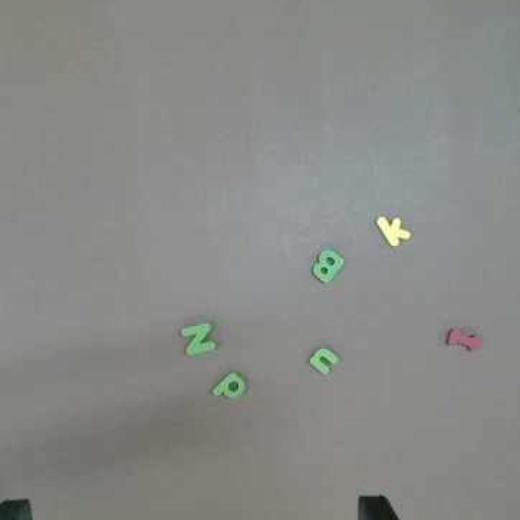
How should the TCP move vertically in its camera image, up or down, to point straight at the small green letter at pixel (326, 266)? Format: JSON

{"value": "up"}

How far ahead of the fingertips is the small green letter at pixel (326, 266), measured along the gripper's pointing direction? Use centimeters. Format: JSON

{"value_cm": 42.4}

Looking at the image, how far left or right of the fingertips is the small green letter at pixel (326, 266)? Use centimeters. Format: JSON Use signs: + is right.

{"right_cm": 11.3}

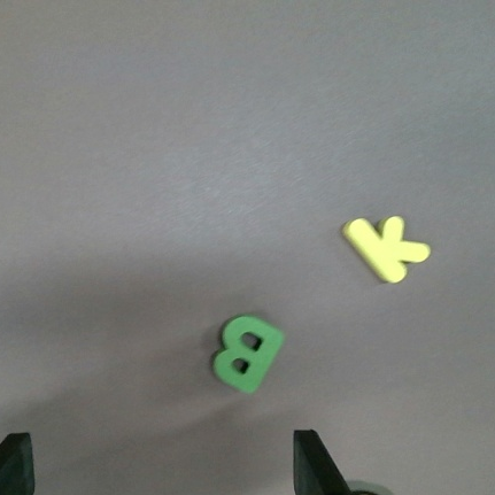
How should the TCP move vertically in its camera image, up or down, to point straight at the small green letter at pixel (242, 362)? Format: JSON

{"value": "up"}

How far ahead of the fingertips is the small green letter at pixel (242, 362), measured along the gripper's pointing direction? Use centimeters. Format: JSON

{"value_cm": 3.5}

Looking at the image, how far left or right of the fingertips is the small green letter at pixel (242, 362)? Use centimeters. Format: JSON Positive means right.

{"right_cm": 3.3}

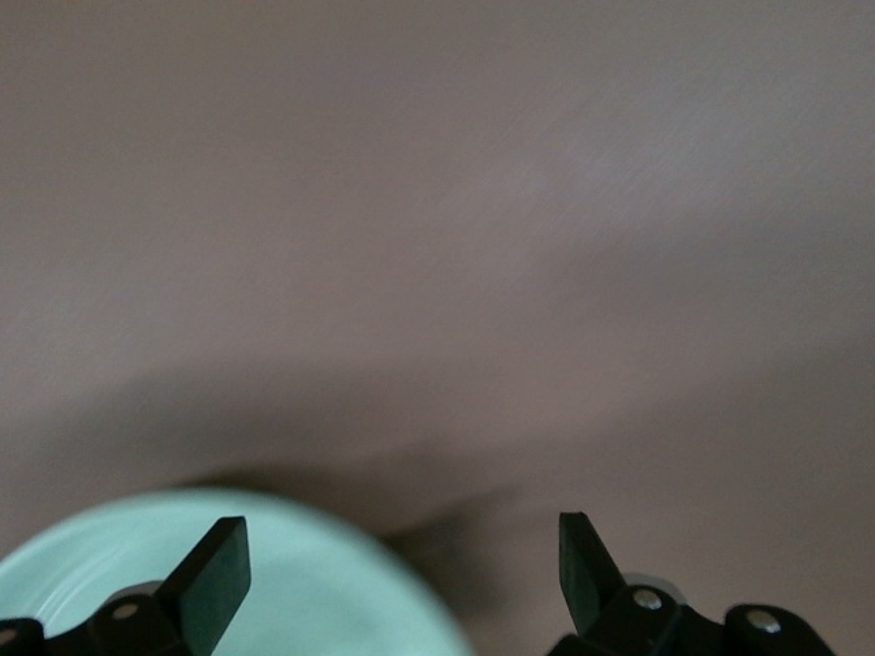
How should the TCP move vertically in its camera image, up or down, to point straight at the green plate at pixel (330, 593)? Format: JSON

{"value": "down"}

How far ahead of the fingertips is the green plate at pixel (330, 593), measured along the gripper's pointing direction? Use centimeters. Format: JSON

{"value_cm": 2.7}

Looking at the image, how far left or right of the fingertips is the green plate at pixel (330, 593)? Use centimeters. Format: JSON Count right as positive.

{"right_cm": -3.0}

